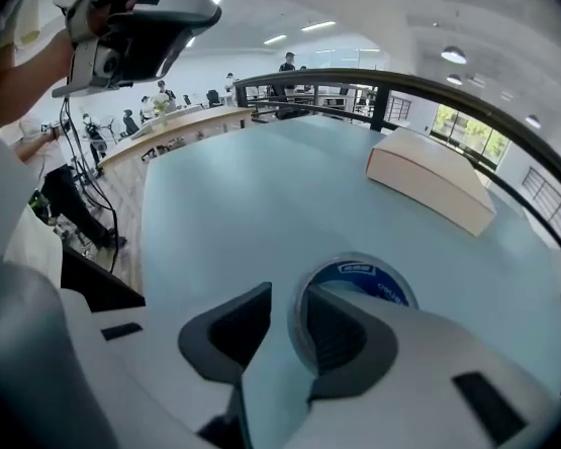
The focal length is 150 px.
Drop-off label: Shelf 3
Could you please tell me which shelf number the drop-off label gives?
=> The label gives shelf 3.
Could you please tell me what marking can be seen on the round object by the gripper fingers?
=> It has a blue label with pale lettering on it.
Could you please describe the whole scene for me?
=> A wrist or hand-held camera looks past two dark gripper fingers at a pale blue tabletop, where there is a round object with a blue label and a pale box. Behind a dark railing is a bright, white-walled room with people, chairs, tables and hanging lamps. At the left, someone's arm and another device with cables are partly in view.
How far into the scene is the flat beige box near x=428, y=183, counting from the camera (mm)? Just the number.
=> 191
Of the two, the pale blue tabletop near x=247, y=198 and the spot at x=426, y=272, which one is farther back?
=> pale blue tabletop near x=247, y=198
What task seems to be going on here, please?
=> Gripping a round, blue-labelled object
